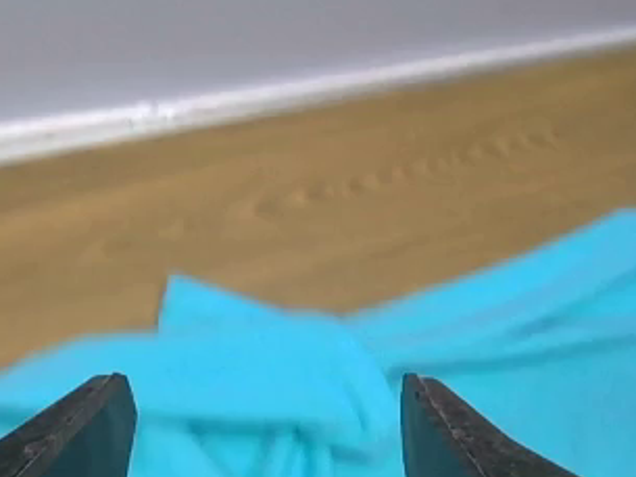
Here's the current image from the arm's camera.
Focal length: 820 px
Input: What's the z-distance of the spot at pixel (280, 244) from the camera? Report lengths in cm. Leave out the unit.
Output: 47.1
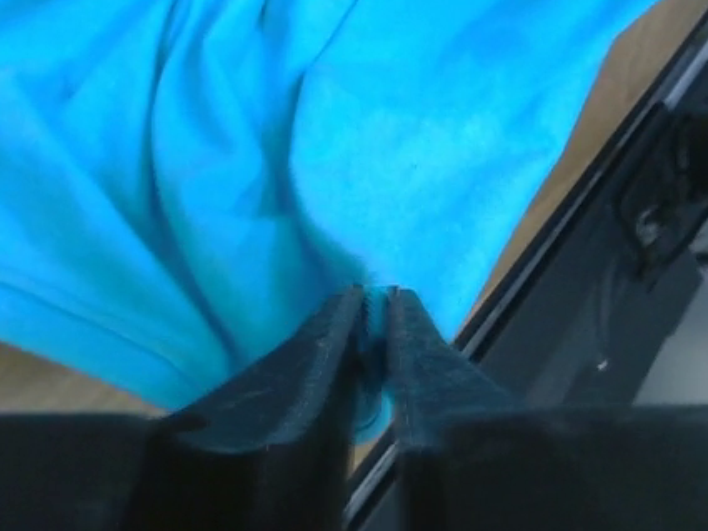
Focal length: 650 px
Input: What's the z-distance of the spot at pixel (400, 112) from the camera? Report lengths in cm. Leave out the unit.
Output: 25.1
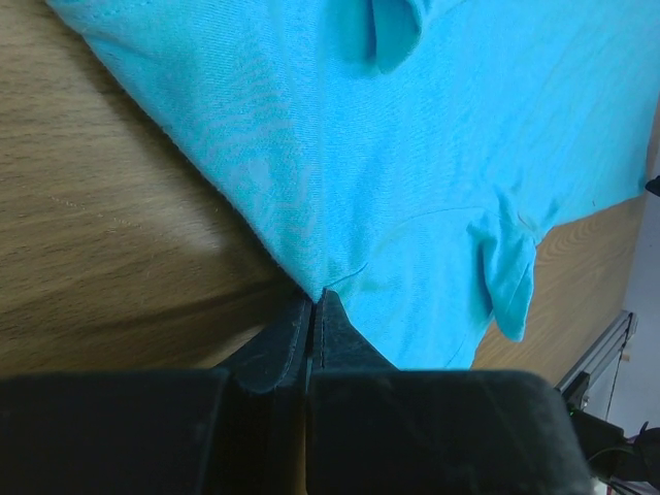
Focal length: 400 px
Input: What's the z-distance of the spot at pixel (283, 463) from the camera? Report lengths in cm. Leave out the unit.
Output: 6.5
